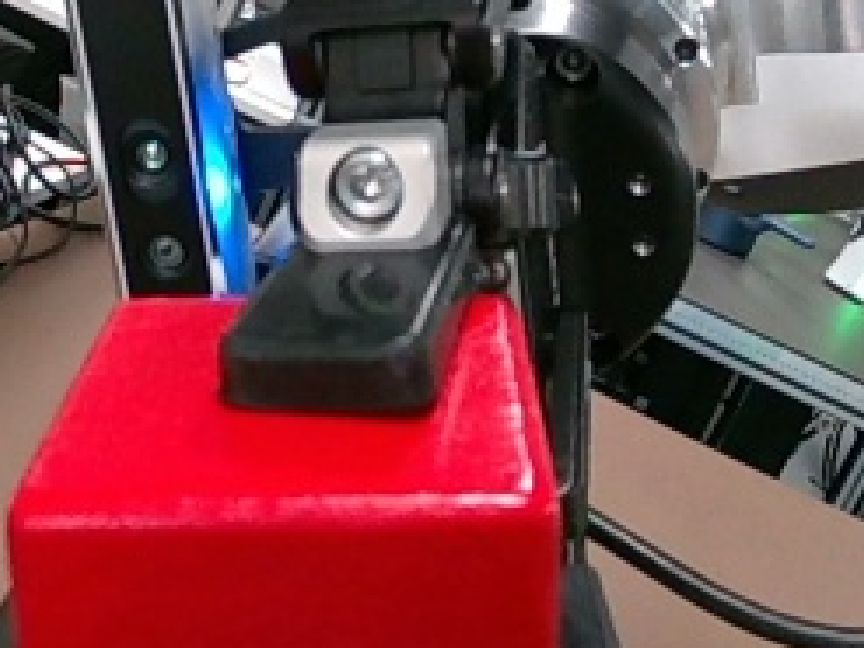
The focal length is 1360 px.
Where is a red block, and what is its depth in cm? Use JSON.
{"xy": [288, 614], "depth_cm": 12.1}
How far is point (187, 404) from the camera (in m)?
0.14
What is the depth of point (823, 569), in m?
1.20
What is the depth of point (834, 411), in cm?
209.0
